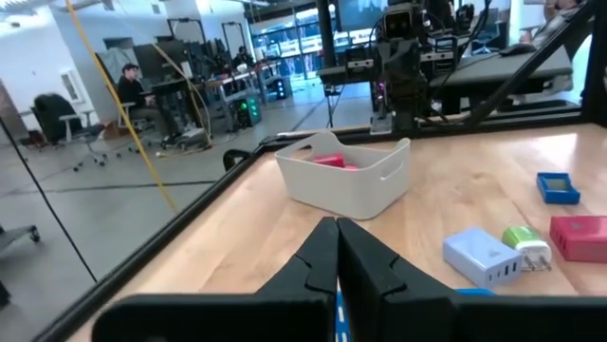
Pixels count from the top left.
How far does the camera sit from the point at column 408, row 121?
Answer: The camera is 0.71 m from the point at column 408, row 121.
More than 1 m between the camera and the point at column 146, row 226?
Answer: yes
Looking at this photo, what's the depth of the point at column 295, row 232?
Answer: I'd estimate 0.44 m.
Let me know the depth of the point at column 150, row 141.
Answer: The depth is 5.15 m.
Looking at this photo, what's the depth of the point at column 191, row 159?
Answer: Roughly 4.08 m from the viewpoint.
Tell me how far into the scene the point at column 248, row 137 sits, measured from the camera.
Answer: Maybe 4.58 m.
